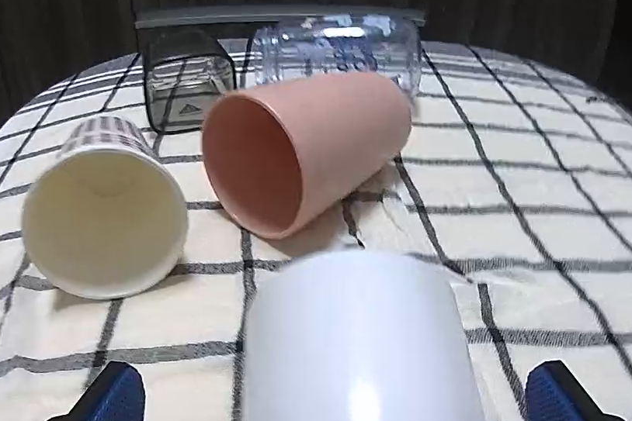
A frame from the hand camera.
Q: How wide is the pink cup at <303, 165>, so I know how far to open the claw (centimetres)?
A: Approximately 6.5 cm
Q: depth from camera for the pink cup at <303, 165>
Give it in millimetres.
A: Approximately 201 mm
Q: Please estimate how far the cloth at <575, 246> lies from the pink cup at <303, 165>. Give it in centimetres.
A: Approximately 15.8 cm
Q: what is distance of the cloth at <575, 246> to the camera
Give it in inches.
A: Approximately 9.6 in
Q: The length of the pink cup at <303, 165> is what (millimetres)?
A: Approximately 114 mm
